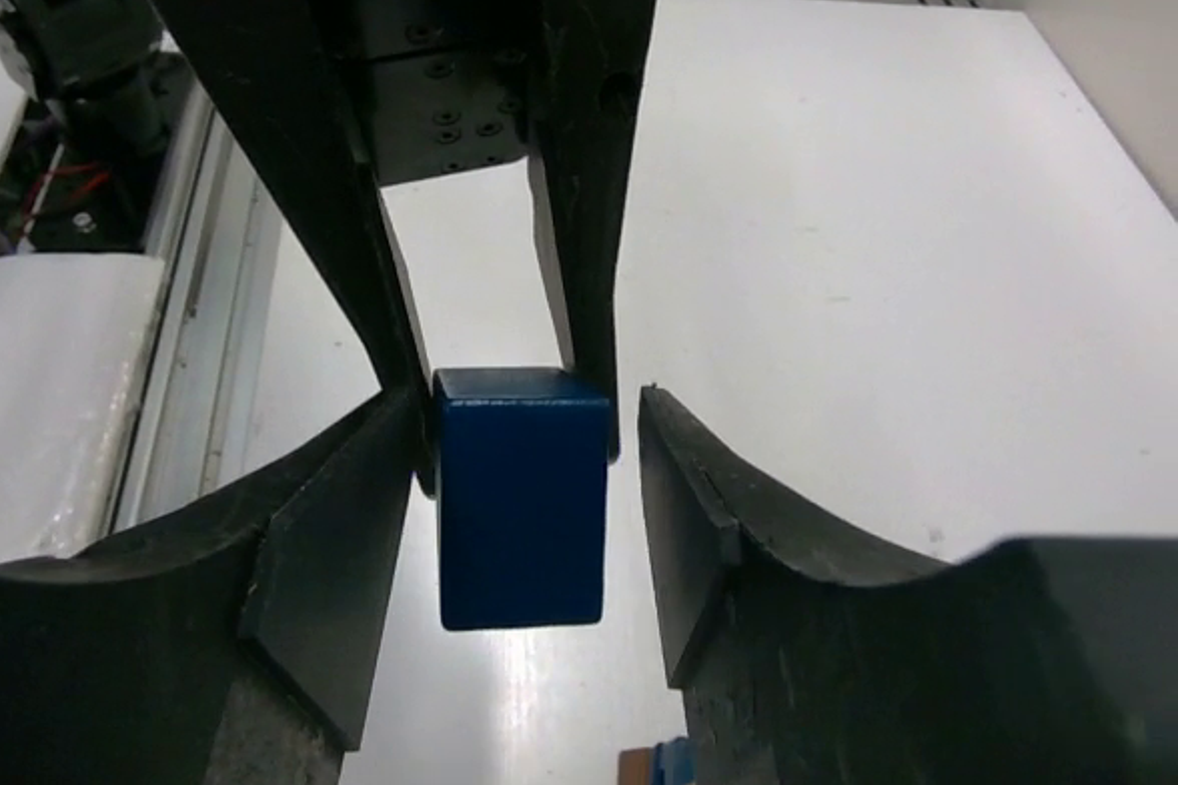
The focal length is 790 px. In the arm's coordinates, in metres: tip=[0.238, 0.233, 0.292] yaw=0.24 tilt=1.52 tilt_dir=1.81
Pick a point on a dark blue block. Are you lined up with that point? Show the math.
Dark blue block: at (521, 431)
Where the gripper would land, going straight down: (523, 405)
Gap right in the image: about 0.000 m
Gap up in the image: about -0.009 m
Image right, in the arm's axes = (cos(yaw), sin(yaw)) = (cos(0.24), sin(0.24)) = (0.971, 0.238)
Image up, in the arm's axes = (-sin(yaw), cos(yaw)) = (-0.238, 0.971)
Move = gap right * image right + gap up * image up = 0.000 * (0.971, 0.238) + (-0.009) * (-0.238, 0.971) = (0.002, -0.009) m
Target = tip + move = (0.238, 0.233) + (0.002, -0.009) = (0.240, 0.224) m
Distance to move = sqrt(0.002^2 + (-0.009)^2) = 0.009 m
Lined up (within 0.02 m)? 0.009 < 0.02, so yes
